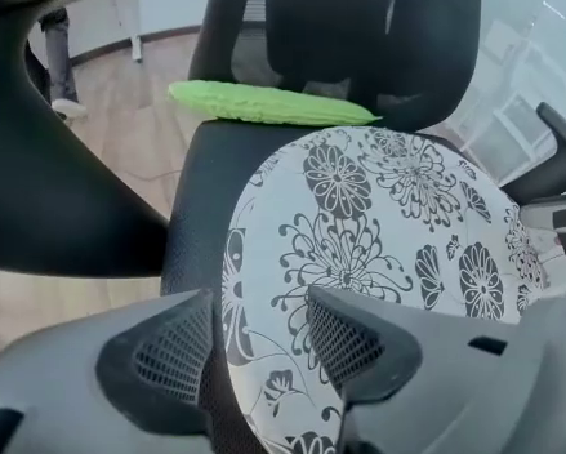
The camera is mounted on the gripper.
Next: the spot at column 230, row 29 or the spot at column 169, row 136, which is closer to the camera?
the spot at column 230, row 29
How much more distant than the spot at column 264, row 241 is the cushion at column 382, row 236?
~3.5 cm
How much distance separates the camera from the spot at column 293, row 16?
~14.4 cm
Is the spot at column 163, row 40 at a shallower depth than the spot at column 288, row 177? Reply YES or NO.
NO
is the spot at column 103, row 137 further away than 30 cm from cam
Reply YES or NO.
YES
